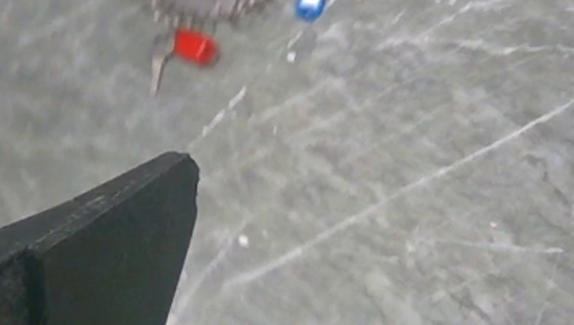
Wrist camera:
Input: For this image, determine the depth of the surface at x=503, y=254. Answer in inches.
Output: 17.5 inches
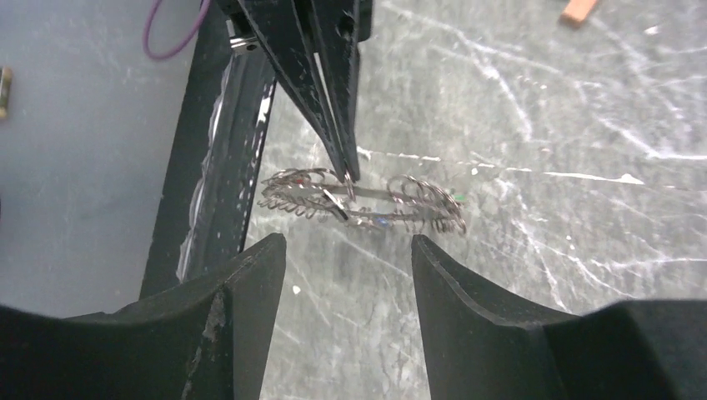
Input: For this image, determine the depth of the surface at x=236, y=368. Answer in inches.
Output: 3.7 inches
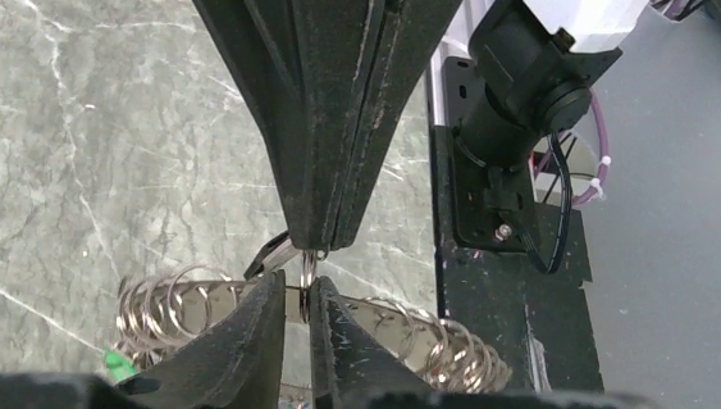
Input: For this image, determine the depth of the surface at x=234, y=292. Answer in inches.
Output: 6.6 inches
